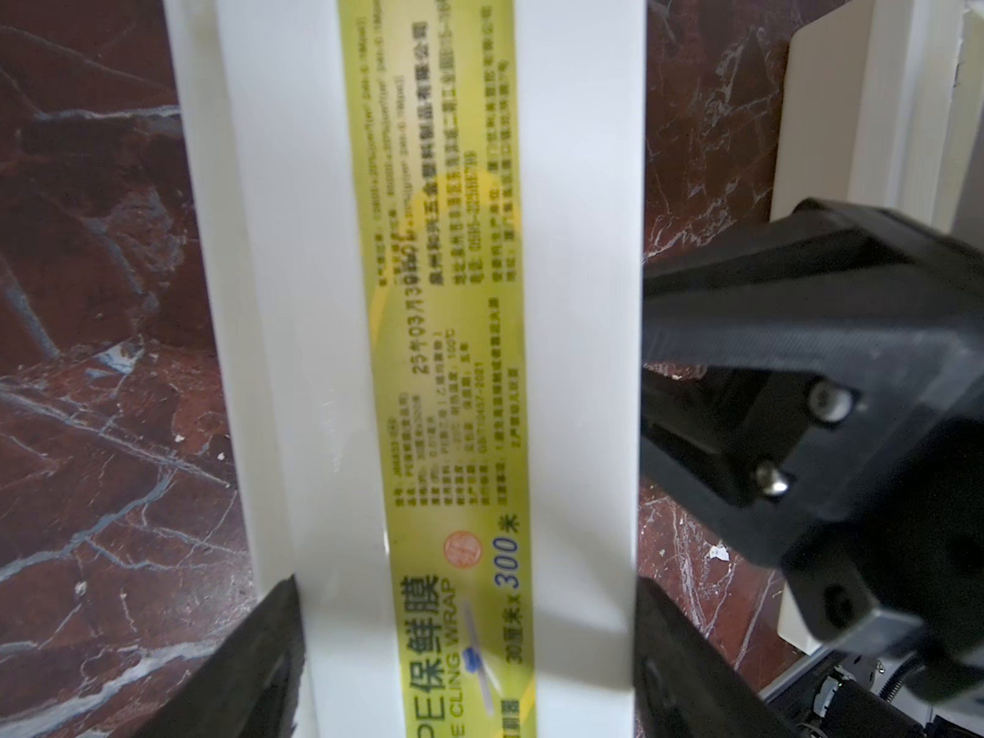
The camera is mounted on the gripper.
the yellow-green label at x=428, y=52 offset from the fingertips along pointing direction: 25 millimetres.
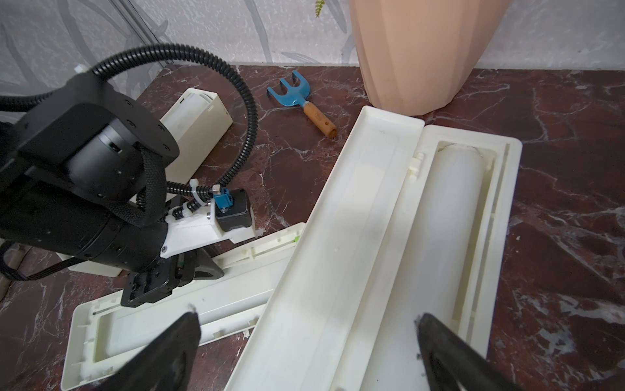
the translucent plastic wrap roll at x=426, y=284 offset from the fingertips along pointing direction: 83 millimetres.
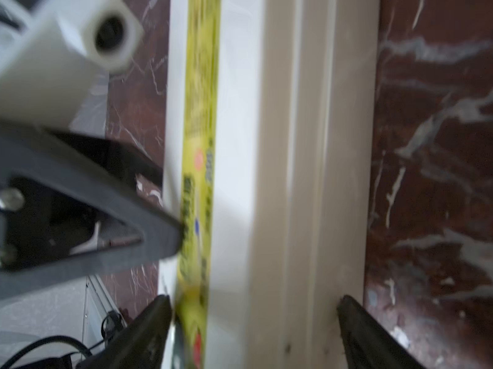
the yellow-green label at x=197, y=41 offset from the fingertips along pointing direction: 43 millimetres.
